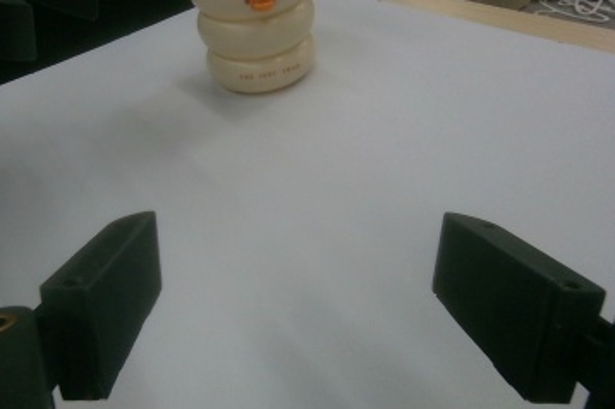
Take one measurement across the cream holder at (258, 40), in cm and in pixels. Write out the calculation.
Physical size: about 9.3 cm
Edges: (207, 46), (313, 46)
Size in the image = 313 - 207 = 106 px
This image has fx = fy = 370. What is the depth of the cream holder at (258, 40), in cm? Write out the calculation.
Depth = focal length * physical size / size in the image = 370 * 9.3 / 106 = 32.5 cm
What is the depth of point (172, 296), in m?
0.208
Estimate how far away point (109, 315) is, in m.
0.074
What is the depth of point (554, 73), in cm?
30.0
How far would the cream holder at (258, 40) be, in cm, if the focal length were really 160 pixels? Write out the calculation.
Depth = focal length * physical size / size in the image = 160 * 9.3 / 106 = 14.0 cm
